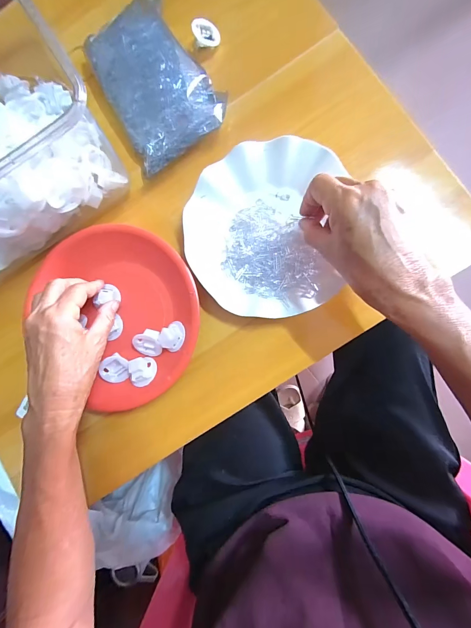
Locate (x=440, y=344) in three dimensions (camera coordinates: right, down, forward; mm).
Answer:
(148, 22, 220)

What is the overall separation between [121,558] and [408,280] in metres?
0.64

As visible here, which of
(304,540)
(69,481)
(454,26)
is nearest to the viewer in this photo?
(69,481)

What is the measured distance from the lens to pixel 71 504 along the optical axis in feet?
0.90

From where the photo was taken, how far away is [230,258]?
0.33 metres

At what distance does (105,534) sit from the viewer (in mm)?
546

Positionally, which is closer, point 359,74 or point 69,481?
point 69,481

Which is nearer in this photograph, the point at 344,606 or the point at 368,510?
the point at 344,606

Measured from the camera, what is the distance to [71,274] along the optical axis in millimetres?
349

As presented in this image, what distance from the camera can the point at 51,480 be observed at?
0.26 meters

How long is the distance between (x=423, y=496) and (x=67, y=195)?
1.794 ft

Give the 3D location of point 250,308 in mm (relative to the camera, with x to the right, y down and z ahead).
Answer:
(15, -5, 316)

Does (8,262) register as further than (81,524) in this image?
Yes

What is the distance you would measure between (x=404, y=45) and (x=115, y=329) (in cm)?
153.0

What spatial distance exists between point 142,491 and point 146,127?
60.8cm

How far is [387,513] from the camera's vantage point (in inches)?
12.65

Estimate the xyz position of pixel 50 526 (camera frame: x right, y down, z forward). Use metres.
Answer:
(-0.156, 0.179, 0.257)

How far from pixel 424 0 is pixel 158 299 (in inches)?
58.06

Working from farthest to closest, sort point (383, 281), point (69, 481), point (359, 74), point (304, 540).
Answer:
1. point (359, 74)
2. point (304, 540)
3. point (69, 481)
4. point (383, 281)

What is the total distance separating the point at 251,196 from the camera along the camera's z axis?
33.9 centimetres

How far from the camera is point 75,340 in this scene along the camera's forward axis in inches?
10.73

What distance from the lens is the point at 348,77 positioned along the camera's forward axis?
338mm

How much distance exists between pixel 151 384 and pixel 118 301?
0.10 meters
